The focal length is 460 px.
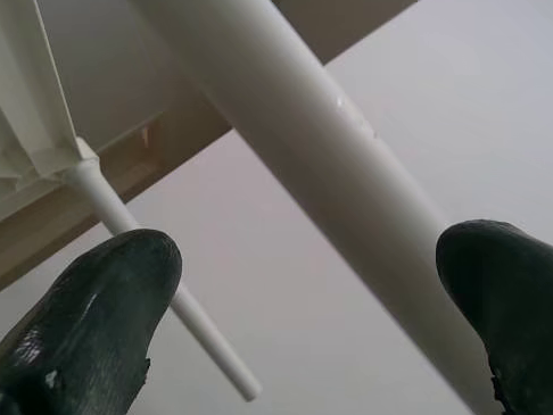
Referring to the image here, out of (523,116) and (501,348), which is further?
(523,116)

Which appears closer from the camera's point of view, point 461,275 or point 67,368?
point 67,368

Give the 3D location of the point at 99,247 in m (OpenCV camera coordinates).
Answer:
(-0.032, 0.007, 0.083)

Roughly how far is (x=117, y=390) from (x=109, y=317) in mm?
11

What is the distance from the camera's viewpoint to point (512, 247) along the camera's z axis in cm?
8.0

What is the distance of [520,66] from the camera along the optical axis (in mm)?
809

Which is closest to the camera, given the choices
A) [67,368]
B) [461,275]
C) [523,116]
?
[67,368]

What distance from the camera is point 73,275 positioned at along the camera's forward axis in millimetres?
72

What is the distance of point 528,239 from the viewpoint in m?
0.082

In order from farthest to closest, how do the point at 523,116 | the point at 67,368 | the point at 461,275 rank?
the point at 523,116, the point at 461,275, the point at 67,368

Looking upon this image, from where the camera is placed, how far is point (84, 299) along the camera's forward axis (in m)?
0.066

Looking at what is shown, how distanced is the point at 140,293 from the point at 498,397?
2.61 inches

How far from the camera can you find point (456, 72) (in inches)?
31.52

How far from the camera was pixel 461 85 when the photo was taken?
0.794m

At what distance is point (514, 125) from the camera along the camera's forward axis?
784 mm

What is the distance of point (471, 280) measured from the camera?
89 mm

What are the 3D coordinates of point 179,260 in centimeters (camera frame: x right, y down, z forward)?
(-2.2, 1.2, 10.5)

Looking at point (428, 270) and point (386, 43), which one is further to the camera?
point (386, 43)

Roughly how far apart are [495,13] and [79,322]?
37.57 inches

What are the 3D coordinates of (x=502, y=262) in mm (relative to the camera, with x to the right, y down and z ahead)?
(39, 9, 79)

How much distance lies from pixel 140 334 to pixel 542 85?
904 mm
